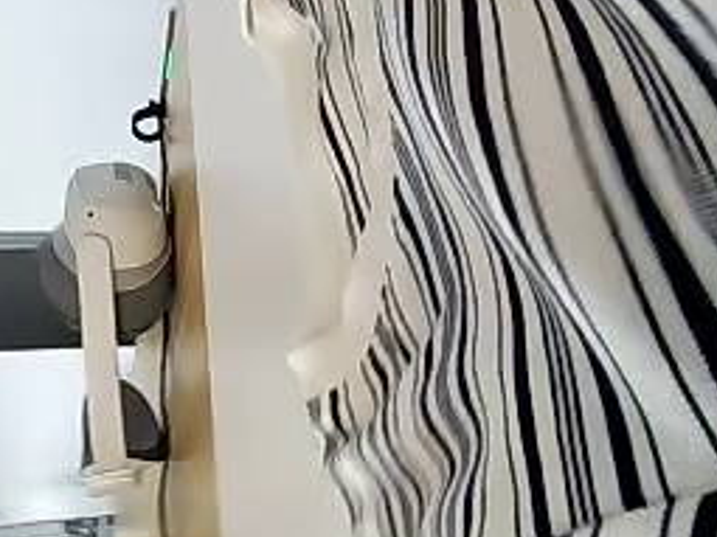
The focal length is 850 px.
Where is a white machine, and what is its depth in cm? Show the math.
Position in the image: (108, 260)
Endpoints: (96, 164), (125, 480)
Span in the image = sqrt((125 - 96)^2 + (480 - 164)^2) = 317 px
True span ≈ 26.9 cm
Depth = focal length * true span / span in the image = 850 * 26.9 / 317 = 72.1 cm
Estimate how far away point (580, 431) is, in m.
0.138
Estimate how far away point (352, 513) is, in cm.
23.1
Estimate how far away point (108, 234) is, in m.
0.685
